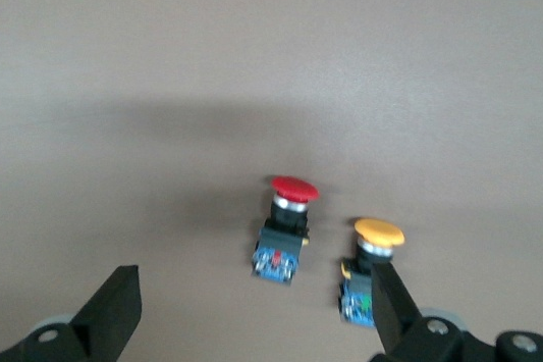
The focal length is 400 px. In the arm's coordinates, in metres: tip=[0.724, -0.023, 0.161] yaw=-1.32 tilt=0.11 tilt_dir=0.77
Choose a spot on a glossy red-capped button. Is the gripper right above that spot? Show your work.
Glossy red-capped button: at (293, 189)
Where the gripper would land: (276, 200)
Gap right in the picture ≈ 0.014 m
Gap up in the picture ≈ 0.010 m
Picture right, in the arm's axes = (cos(yaw), sin(yaw)) = (cos(-1.32), sin(-1.32)) = (0.248, -0.969)
Picture up, in the arm's axes = (-sin(yaw), cos(yaw)) = (0.969, 0.248)
Move = gap right * picture right + gap up * picture up = 0.014 * (0.248, -0.969) + 0.010 * (0.969, 0.248) = (0.013, -0.011) m
New position = tip + move = (0.724, -0.023) + (0.013, -0.011) = (0.737, -0.034) m
Length of the move = sqrt(0.013^2 + (-0.011)^2) = 0.017 m
Lined up (within 0.02 m)? 0.017 < 0.02, so yes
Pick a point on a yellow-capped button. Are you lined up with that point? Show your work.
Yellow-capped button: at (379, 233)
Where the gripper would land: (276, 200)
Gap right in the picture ≈ 0.078 m
Gap up in the picture ≈ -0.024 m
Picture right, in the arm's axes = (cos(yaw), sin(yaw)) = (cos(-1.32), sin(-1.32)) = (0.248, -0.969)
Picture up, in the arm's axes = (-sin(yaw), cos(yaw)) = (0.969, 0.248)
Move = gap right * picture right + gap up * picture up = 0.078 * (0.248, -0.969) + (-0.024) * (0.969, 0.248) = (-0.004, -0.082) m
New position = tip + move = (0.724, -0.023) + (-0.004, -0.082) = (0.720, -0.105) m
Length of the move = sqrt((-0.004)^2 + (-0.082)^2) = 0.082 m
Lined up (within 0.02 m)? 0.082 >= 0.02, so no
